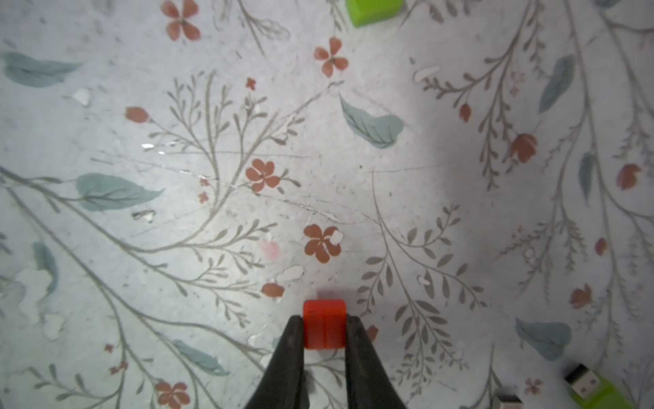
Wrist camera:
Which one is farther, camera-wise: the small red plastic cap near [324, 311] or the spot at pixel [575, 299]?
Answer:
The spot at pixel [575, 299] sits farther back.
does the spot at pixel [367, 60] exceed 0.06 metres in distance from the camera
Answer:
yes
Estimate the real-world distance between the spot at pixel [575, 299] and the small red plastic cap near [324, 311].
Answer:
Estimated: 0.125 metres.
